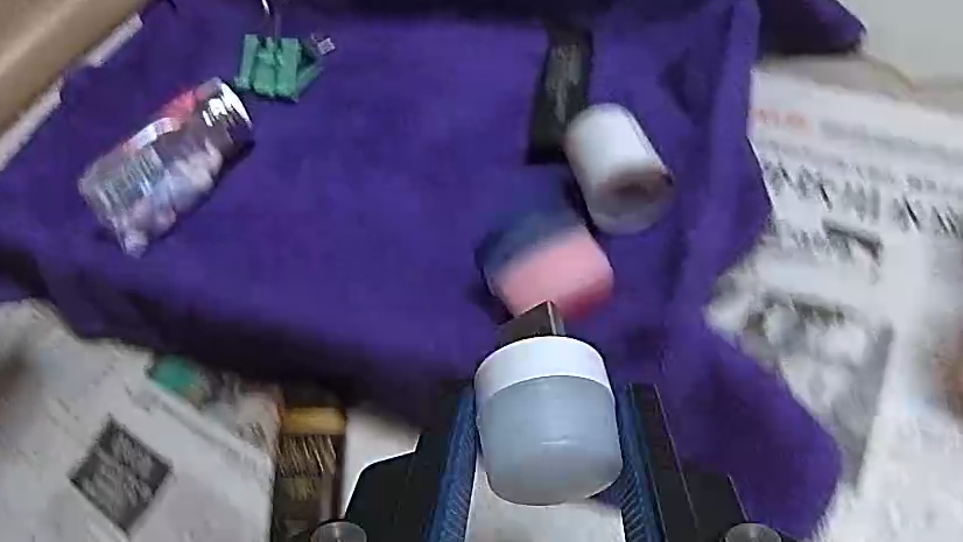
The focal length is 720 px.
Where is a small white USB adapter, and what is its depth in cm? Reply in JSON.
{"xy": [545, 420], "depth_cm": 10.7}
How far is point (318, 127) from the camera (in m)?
0.306
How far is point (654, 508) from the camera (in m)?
0.083
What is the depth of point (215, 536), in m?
0.186
